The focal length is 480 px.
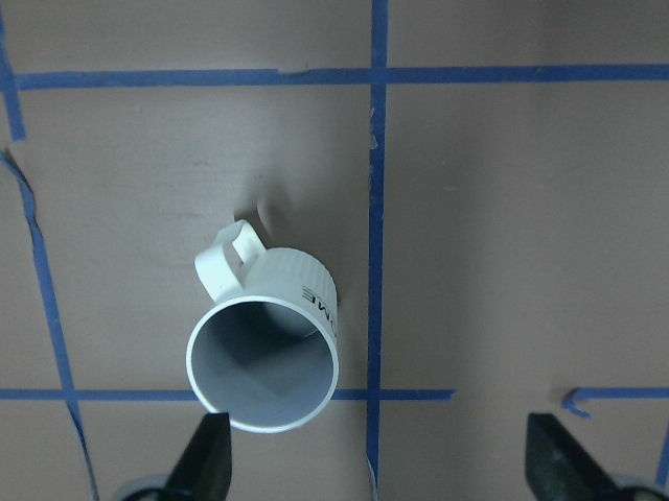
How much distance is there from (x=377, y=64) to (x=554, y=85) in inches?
4.31

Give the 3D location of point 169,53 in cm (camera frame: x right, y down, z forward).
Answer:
(-10.3, -12.0, 29.5)

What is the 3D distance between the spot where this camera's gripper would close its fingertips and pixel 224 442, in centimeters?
5.0

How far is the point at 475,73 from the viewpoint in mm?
294

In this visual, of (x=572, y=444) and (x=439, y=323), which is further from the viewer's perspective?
(x=439, y=323)

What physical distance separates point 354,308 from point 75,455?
0.264 metres

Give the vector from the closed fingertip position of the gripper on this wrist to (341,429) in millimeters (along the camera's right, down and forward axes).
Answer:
(-10, 83, 218)

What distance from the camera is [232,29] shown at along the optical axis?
289mm

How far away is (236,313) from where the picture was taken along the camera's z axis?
33.7 centimetres

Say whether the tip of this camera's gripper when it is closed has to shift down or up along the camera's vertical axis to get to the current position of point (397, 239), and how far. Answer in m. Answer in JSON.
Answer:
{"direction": "up", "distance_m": 0.065}

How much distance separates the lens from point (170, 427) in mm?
383

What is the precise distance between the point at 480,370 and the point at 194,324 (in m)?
0.214

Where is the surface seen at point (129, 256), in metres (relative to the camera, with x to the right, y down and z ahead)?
(-0.147, 0.005, 0.337)

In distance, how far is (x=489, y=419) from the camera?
1.231ft

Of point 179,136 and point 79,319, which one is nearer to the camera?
point 179,136

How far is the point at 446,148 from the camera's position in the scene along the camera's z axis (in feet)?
1.011

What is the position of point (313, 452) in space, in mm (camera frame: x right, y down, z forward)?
(-21, 162, 386)

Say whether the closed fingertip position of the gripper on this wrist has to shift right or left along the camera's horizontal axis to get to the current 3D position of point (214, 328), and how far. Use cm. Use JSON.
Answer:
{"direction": "left", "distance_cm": 8.7}

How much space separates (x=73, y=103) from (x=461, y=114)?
9.63 inches

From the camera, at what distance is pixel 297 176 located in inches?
12.49

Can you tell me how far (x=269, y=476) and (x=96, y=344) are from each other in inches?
6.76

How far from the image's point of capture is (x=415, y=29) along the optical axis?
0.287 metres

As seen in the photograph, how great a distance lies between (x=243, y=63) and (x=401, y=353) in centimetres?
22.6

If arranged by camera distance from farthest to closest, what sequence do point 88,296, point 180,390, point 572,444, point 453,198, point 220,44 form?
point 180,390, point 88,296, point 453,198, point 220,44, point 572,444

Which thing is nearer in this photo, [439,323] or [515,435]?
[439,323]

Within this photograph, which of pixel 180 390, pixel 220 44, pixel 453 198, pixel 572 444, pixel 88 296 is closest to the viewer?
pixel 572 444

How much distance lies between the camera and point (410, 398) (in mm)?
369
